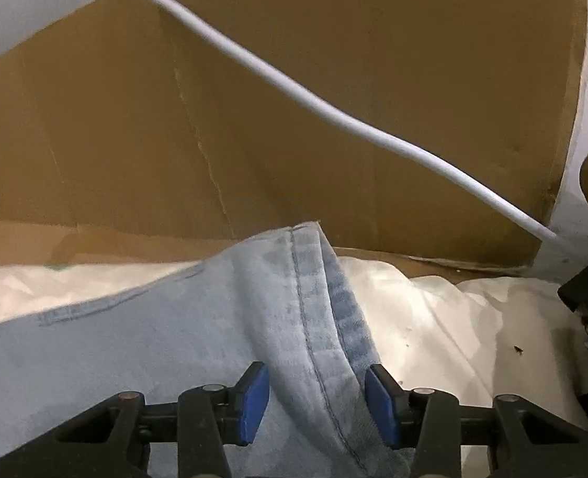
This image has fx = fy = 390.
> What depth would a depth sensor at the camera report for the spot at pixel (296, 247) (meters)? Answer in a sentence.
The distance between the lens and the spot at pixel (296, 247) is 0.192 m.
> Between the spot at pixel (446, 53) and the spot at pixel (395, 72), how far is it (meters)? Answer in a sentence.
Taking depth into account, the spot at pixel (395, 72) and the spot at pixel (446, 53) are 0.029 m apart.
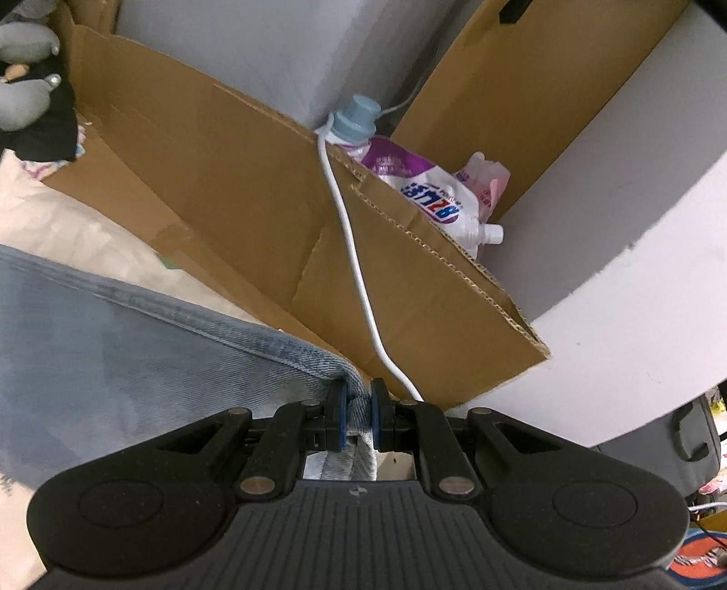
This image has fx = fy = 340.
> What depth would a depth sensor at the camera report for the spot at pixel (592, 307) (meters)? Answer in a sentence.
The distance between the lens and the spot at pixel (592, 307) is 0.258 m.
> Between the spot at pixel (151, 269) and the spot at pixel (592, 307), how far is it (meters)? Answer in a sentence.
Taking depth into account, the spot at pixel (592, 307) and the spot at pixel (151, 269) are 0.493 m apart.
